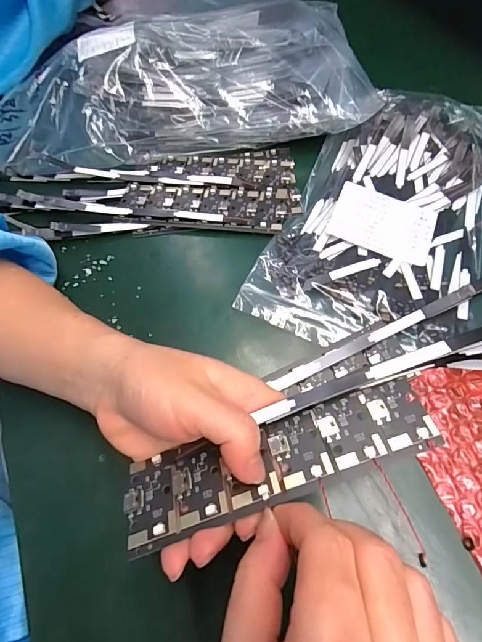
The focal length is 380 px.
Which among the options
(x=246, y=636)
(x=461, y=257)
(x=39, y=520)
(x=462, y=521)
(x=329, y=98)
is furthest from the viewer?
(x=329, y=98)

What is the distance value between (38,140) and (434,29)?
0.535m

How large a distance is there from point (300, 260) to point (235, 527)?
0.164 metres

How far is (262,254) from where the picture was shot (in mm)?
266

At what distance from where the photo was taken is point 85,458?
0.227m

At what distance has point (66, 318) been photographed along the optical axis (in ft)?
0.673

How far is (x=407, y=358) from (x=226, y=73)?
0.926ft

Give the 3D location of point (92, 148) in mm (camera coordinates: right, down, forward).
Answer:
(-125, -146, 314)

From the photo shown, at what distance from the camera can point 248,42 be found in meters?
0.304

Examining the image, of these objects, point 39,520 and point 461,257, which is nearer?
point 39,520

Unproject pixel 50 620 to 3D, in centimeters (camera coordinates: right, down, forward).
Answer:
(-9.1, 14.2, 19.4)

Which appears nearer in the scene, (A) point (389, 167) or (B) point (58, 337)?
(B) point (58, 337)

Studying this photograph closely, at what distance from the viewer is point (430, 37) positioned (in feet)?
1.607

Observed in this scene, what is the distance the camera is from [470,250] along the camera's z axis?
256mm

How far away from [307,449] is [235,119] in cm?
26.1

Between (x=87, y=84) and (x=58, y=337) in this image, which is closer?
(x=58, y=337)

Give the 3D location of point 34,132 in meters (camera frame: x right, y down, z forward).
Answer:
(-0.173, -0.158, 0.314)

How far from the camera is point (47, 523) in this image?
21.5 centimetres

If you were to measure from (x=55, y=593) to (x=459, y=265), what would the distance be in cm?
30.1

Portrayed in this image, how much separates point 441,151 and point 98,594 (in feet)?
1.196

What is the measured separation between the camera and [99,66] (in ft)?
1.006

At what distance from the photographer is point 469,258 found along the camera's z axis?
0.253 metres

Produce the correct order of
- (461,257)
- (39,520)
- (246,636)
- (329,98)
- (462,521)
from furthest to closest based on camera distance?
(329,98) > (461,257) > (39,520) > (462,521) > (246,636)
